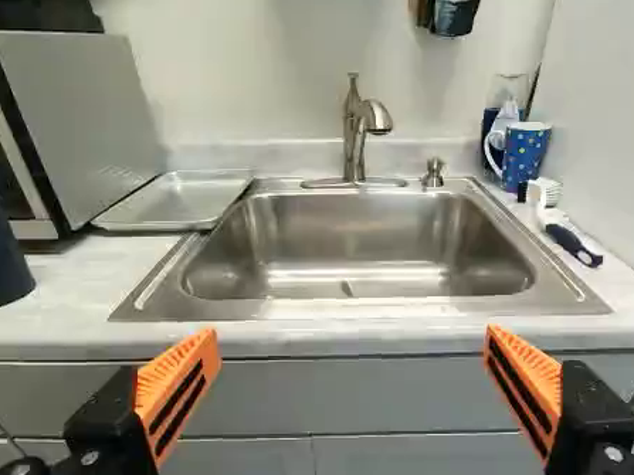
Compute the depth of the sink at pixel (356, 246) in camera coordinates.
[A] 1.696 metres [B] 0.357 metres [C] 0.779 metres [D] 0.164 metres
Answer:
[C] 0.779 metres
Compute the depth of the blue patterned mug at pixel (524, 153) in camera coordinates.
[A] 1.271 metres [B] 0.641 metres
Answer:
[B] 0.641 metres
Compute the depth of the brush at pixel (562, 233) in camera coordinates.
[A] 0.230 metres [B] 0.487 metres
Answer:
[B] 0.487 metres
Compute the depth of the shallow metal tray at pixel (178, 202) in camera coordinates.
[A] 0.355 metres [B] 0.752 metres [C] 0.168 metres
Answer:
[B] 0.752 metres
